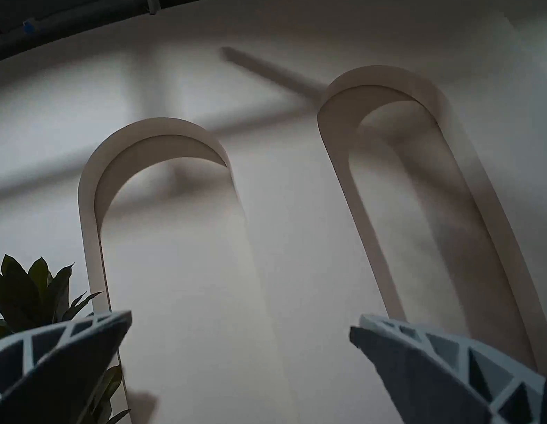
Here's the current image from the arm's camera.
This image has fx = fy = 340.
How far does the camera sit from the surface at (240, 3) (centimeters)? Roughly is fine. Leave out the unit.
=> 204
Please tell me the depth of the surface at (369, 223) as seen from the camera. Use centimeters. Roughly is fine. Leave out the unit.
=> 184
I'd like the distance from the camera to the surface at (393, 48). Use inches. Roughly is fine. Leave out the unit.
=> 78
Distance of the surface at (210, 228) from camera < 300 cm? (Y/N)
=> Y.
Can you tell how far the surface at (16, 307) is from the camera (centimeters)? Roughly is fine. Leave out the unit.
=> 115
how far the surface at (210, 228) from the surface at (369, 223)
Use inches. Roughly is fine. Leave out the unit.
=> 34
